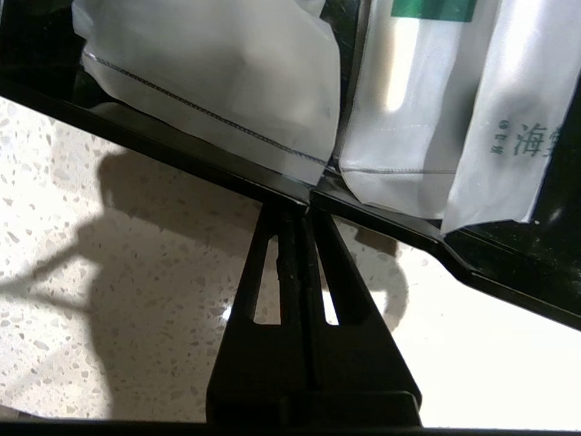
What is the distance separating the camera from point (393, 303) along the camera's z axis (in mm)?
169

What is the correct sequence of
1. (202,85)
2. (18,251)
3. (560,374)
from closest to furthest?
1. (202,85)
2. (18,251)
3. (560,374)

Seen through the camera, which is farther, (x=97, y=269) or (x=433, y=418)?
(x=433, y=418)

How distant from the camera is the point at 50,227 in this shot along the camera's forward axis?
147mm

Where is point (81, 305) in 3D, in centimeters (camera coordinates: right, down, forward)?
(-8.9, 3.7, 16.0)

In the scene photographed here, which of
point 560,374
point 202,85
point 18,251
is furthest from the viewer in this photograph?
point 560,374

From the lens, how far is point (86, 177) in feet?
0.461

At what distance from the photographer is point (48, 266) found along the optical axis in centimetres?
15.3

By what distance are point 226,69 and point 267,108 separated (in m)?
0.017

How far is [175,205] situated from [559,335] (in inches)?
6.86

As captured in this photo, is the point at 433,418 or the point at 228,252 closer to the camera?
the point at 228,252

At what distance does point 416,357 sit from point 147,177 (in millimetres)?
137

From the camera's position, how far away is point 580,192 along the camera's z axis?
0.153 meters

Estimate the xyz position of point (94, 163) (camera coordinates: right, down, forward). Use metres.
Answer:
(-0.072, -0.020, 0.139)

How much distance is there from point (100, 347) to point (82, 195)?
0.233 feet

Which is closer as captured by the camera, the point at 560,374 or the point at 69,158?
the point at 69,158

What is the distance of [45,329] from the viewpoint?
16.3 cm

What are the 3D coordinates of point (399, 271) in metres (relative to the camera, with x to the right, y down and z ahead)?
(0.044, 0.022, 0.164)

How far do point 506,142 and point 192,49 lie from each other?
0.316 ft

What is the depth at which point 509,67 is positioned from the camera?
0.107 meters

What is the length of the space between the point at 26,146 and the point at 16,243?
0.040 m

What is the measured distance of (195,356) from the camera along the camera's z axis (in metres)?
0.171

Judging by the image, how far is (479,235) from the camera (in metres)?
0.153
